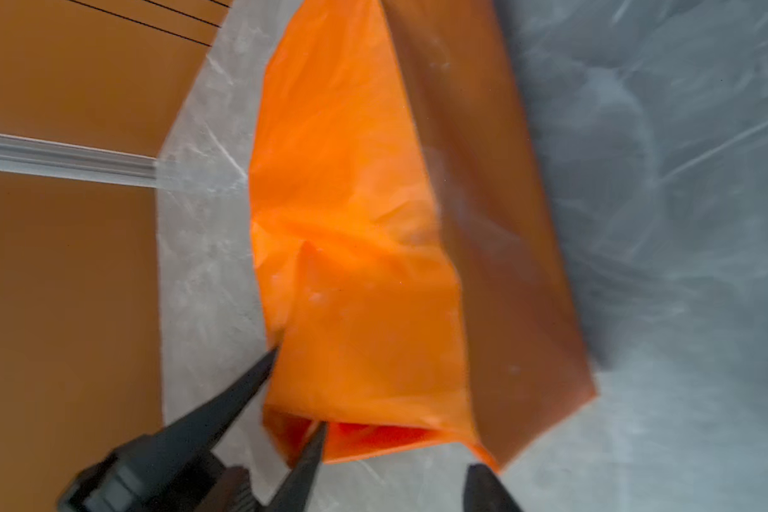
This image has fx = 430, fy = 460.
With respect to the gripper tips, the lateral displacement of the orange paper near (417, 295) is 0.022 metres to the right.
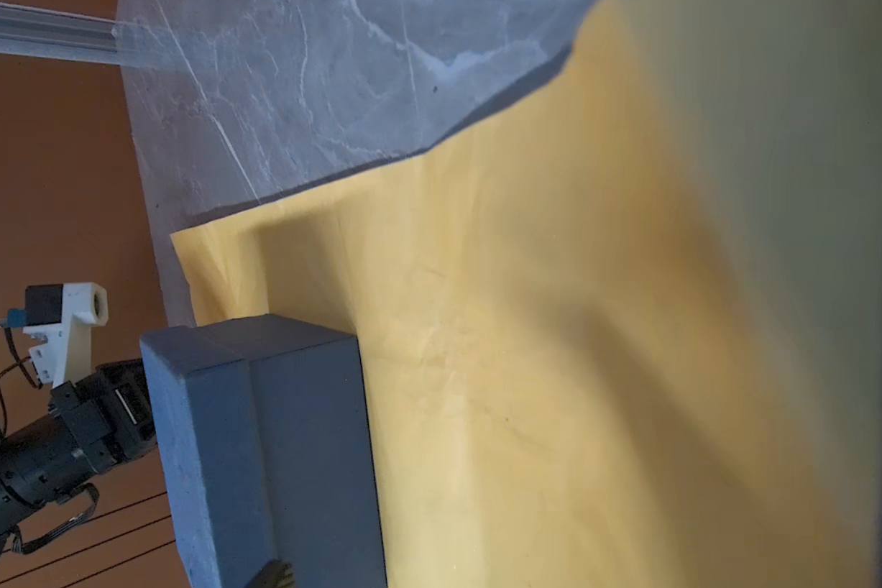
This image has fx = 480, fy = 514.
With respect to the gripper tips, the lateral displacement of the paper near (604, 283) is 0.039 metres to the right.
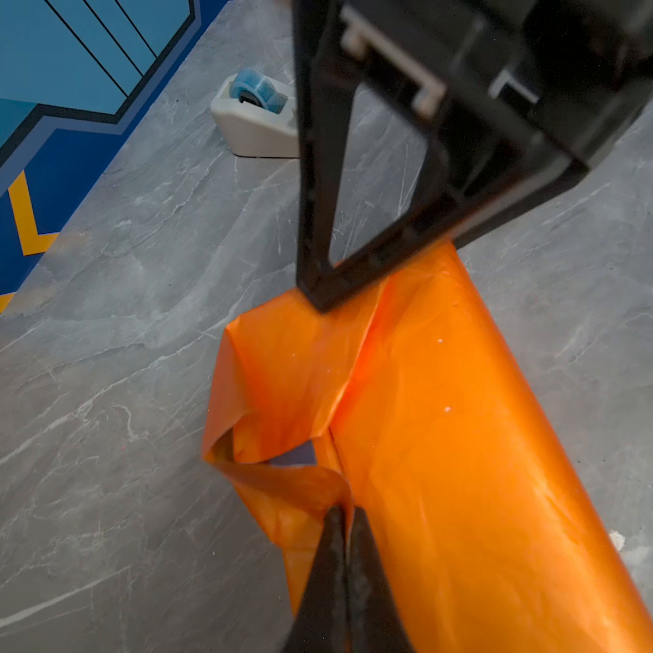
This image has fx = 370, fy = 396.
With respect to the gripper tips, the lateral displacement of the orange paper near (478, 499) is 0.036 metres to the right.
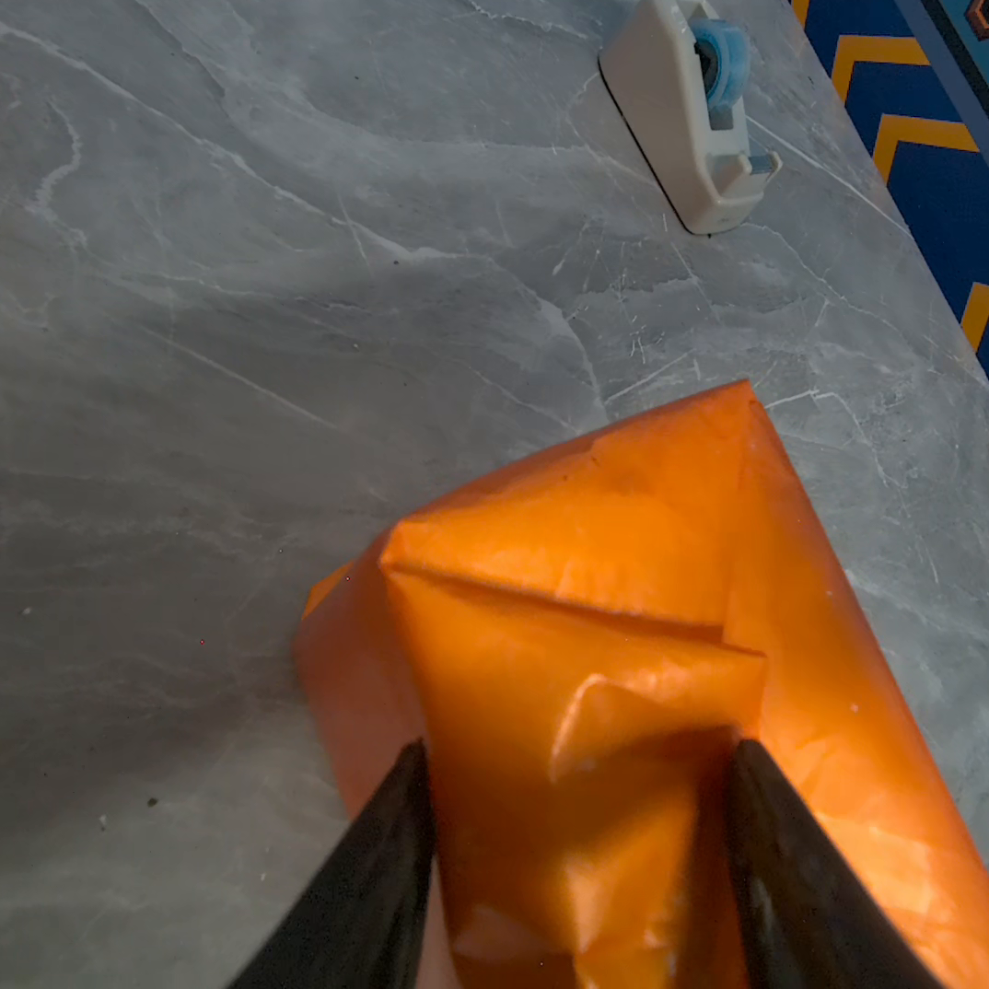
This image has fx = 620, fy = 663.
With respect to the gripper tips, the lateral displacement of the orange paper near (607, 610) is 0.005 metres to the right.
